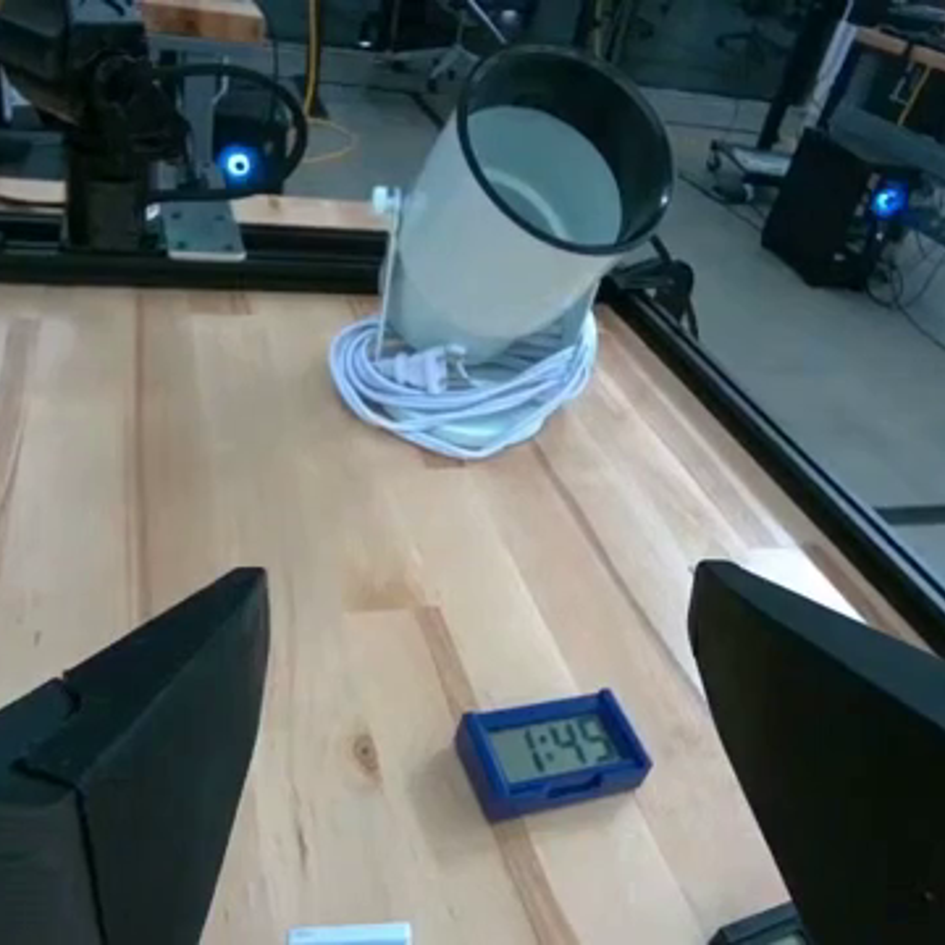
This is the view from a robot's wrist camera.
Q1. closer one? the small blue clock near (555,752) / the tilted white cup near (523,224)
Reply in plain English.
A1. Looks like the small blue clock.

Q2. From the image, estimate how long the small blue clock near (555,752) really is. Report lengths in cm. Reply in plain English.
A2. Maybe 6.3 centimeters.

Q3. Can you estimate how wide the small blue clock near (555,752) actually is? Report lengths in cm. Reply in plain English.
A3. Around 3.7 centimeters across.

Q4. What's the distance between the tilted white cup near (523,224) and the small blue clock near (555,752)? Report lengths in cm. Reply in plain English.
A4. 21.3 centimeters

